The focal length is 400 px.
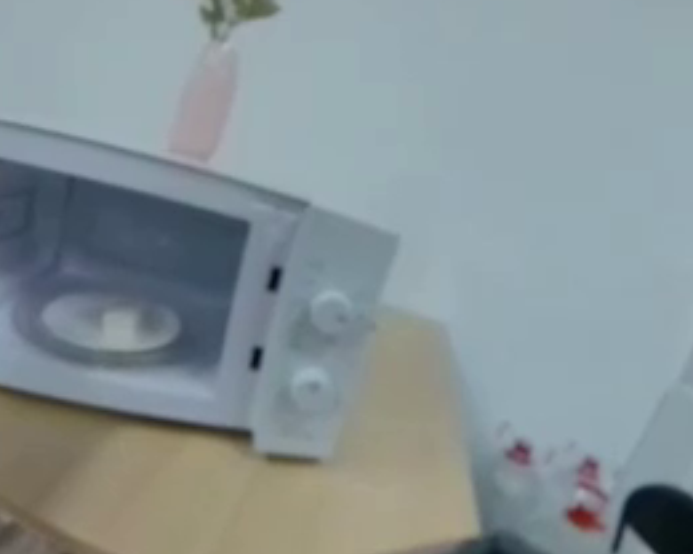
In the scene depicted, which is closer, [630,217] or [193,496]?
[193,496]

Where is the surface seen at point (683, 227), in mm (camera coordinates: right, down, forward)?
(1039, -199, 981)

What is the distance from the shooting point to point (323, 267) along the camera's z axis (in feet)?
1.136

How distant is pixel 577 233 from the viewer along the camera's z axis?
1.055m

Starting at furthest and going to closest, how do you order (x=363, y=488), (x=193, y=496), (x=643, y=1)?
(x=643, y=1)
(x=363, y=488)
(x=193, y=496)

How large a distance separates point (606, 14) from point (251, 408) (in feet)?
4.660

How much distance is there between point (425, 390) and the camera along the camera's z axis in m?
0.649

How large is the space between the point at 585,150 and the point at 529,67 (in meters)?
0.297

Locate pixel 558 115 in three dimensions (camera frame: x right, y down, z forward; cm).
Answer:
(58.4, -49.8, 104.2)

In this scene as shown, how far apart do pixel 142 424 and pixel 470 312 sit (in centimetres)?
93.5

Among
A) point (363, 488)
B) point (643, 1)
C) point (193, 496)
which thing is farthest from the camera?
point (643, 1)

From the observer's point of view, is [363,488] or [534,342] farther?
[534,342]

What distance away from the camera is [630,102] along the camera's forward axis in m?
0.993

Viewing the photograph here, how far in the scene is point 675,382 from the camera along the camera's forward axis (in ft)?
3.332

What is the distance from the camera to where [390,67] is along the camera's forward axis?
112.5 centimetres

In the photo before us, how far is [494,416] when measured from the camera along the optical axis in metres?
1.148

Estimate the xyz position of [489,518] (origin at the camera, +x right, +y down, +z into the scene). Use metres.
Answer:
(0.393, 0.732, 1.023)

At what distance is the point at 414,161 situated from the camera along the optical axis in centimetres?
113.2

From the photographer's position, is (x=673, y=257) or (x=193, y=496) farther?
(x=673, y=257)

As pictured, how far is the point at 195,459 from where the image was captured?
1.198 ft

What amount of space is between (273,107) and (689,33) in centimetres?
134.8

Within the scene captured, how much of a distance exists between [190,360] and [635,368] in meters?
1.260

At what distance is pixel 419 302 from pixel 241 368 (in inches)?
32.71
